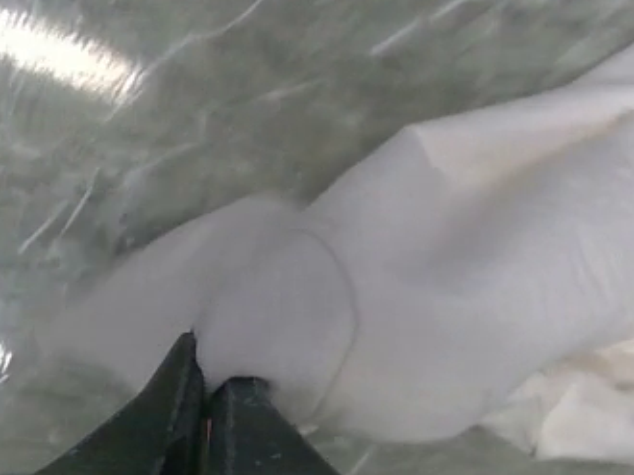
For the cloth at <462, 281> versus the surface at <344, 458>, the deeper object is the surface at <344, 458>.
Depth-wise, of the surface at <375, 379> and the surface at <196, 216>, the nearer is the surface at <375, 379>.
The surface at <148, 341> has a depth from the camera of 0.267 metres.
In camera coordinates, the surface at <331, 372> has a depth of 0.165 metres.
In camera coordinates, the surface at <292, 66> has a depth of 0.284 metres.
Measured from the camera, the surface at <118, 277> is 0.270 metres away.
